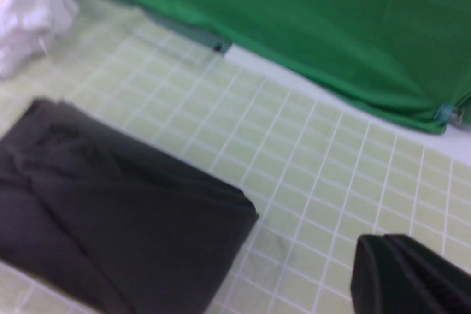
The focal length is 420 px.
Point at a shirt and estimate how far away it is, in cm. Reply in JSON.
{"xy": [92, 212], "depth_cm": 48.1}
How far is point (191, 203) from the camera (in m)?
0.504
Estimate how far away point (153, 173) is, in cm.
53.6
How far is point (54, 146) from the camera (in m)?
0.533
